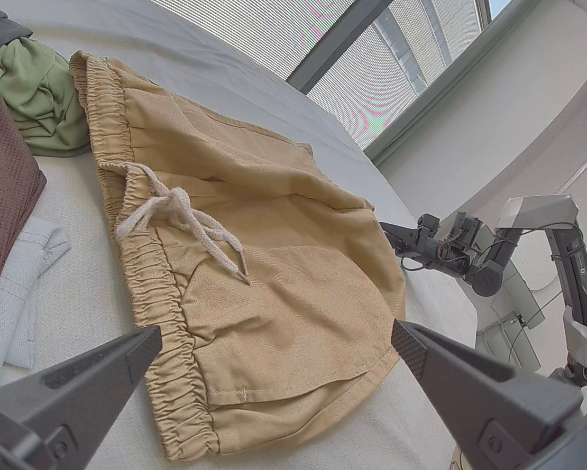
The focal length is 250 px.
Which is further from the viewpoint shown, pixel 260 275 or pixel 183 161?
pixel 260 275

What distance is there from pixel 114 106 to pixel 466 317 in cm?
104.5

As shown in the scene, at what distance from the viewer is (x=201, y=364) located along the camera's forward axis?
0.126 meters

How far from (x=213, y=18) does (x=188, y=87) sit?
0.927 metres

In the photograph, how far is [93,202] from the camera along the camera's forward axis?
0.472 feet

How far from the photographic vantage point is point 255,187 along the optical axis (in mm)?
238

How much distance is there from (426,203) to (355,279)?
190.9cm

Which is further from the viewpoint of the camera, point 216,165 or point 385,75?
point 385,75

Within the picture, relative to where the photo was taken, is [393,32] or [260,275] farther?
[393,32]

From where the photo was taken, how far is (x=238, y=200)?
0.816 feet

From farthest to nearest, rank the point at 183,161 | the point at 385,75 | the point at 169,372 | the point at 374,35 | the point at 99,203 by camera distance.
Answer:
the point at 385,75, the point at 374,35, the point at 183,161, the point at 99,203, the point at 169,372

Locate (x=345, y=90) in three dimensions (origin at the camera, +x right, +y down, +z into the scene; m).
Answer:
(0.376, -0.975, 1.495)

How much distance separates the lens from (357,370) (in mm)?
209

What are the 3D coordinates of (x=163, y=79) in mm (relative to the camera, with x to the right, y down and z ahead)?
(-194, -231, 293)

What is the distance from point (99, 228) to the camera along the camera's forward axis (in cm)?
13.9

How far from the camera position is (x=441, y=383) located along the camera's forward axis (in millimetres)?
64

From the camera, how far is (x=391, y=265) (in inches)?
14.05

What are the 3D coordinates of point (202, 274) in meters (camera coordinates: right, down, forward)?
(-0.062, 0.028, 0.162)

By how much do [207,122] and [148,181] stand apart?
0.175m

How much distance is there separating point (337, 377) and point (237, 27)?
138.2cm

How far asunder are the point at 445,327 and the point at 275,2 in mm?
1461

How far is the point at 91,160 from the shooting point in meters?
0.158

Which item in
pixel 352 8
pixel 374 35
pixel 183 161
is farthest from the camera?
pixel 374 35
